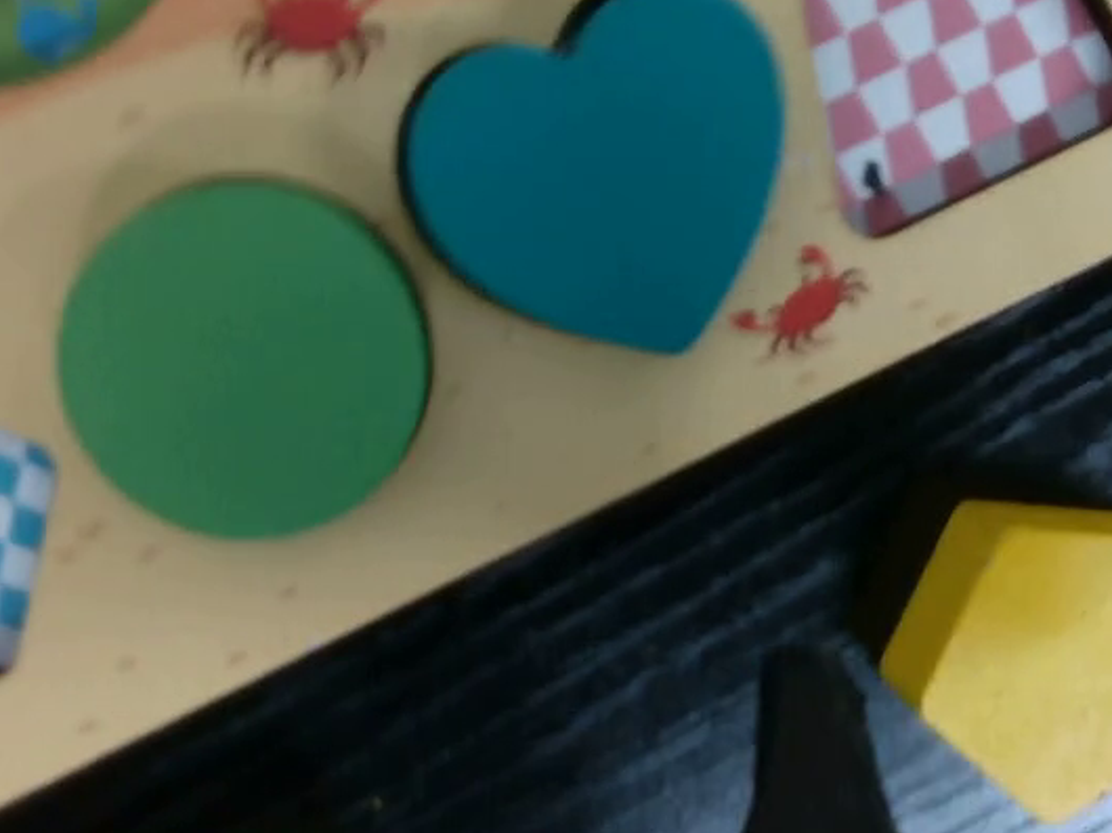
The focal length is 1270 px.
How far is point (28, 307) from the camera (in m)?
0.125
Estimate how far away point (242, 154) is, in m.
0.124
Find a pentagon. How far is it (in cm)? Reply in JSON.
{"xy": [1052, 651], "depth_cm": 14.4}
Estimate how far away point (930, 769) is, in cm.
16.0
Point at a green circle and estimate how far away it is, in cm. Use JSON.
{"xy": [244, 357], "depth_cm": 12.3}
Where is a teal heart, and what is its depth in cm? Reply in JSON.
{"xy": [601, 158], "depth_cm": 12.5}
